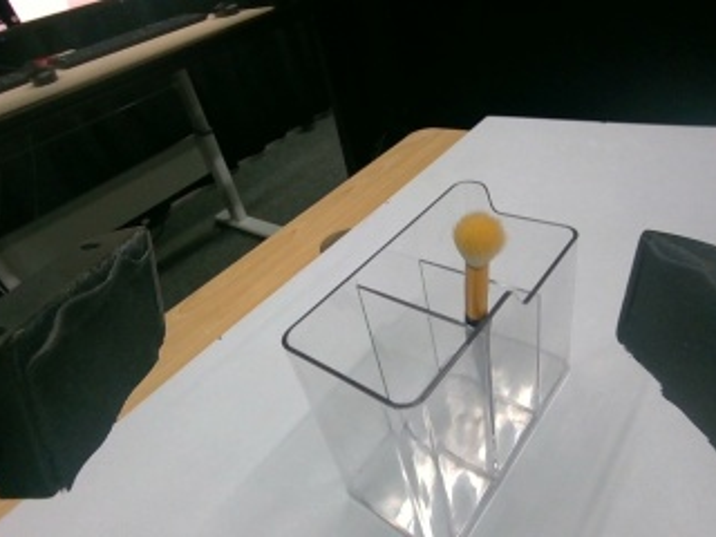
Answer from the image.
Question: Which has more distance from the camera: point (74, 126) or the brush at pixel (477, 269)?
Answer: point (74, 126)

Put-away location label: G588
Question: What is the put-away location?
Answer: The put-away location is G588.

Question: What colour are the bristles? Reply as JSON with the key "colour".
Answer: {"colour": "yellow"}

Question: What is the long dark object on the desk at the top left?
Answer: A keyboard

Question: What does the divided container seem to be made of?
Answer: It seems to be made of clear plastic.

